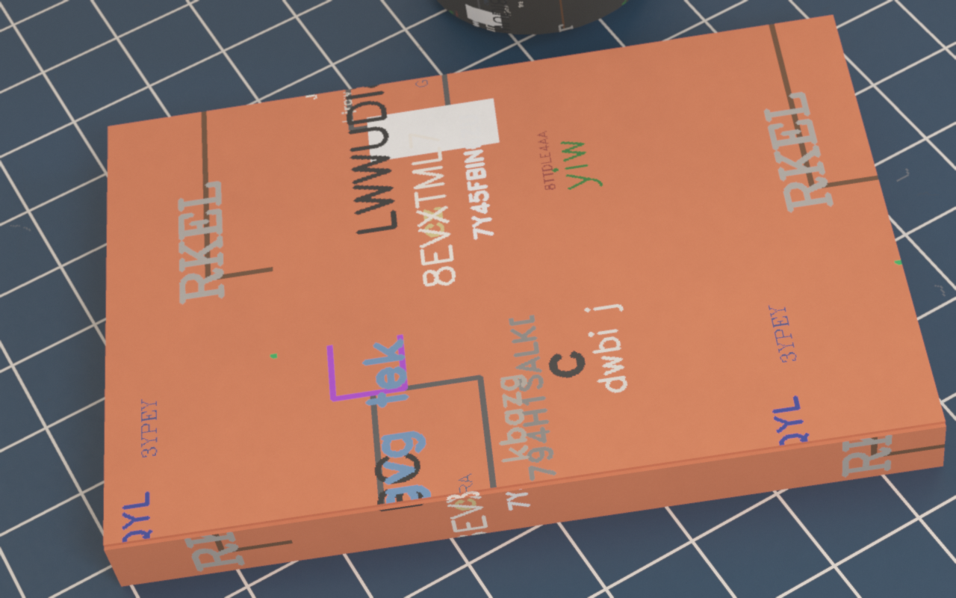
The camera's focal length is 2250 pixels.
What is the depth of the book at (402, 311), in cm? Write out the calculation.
Physical size ≈ 21.5 cm
Endpoints: (105, 355), (895, 239)
Size in the image = √((895 − 105)² + (355 − 239)²) = 798 px
Distance from the camera = focal length × physical size ÷ size in the image = 2250 × 21.5 ÷ 798 = 60.6 cm
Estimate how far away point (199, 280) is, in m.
0.623
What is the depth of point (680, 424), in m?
0.574
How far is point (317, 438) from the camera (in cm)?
58.5
